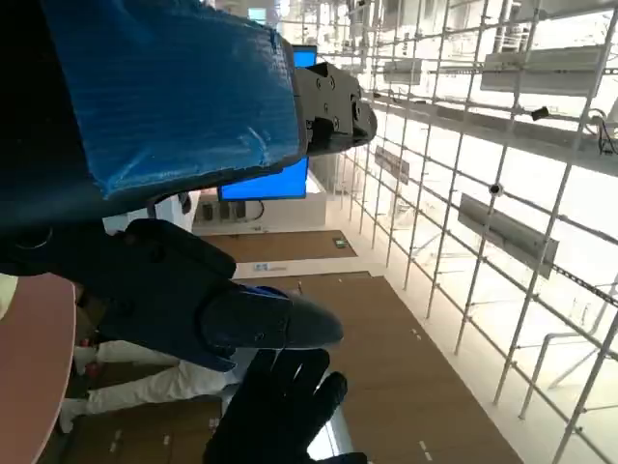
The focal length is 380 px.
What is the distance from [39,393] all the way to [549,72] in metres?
2.45

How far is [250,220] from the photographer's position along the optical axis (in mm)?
3663

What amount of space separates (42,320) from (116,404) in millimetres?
1856

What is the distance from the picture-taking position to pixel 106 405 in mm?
1812

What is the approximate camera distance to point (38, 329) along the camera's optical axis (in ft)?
0.94

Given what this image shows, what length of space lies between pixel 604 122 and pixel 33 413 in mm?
2246

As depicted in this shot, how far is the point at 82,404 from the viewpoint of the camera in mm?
1789

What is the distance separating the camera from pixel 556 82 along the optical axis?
194.3cm

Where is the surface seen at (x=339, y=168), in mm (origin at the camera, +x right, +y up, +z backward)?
(371, 765, -4433)

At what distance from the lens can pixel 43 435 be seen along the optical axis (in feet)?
0.83

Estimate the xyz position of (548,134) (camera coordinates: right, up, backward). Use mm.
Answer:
(1293, 532, -2008)

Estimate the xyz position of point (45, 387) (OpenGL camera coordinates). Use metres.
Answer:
(-0.192, -0.112, -0.275)

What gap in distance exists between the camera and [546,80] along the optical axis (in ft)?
6.57

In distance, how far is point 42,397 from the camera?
0.27 m

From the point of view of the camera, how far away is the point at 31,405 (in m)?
0.26
